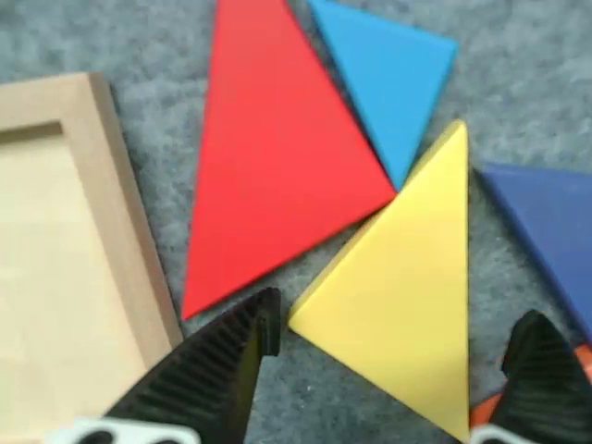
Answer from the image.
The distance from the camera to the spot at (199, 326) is 13 cm.
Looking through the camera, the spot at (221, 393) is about 8 cm away.
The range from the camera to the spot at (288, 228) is 10 cm.
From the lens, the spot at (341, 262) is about 11 cm away.
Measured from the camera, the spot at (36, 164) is 11 cm away.
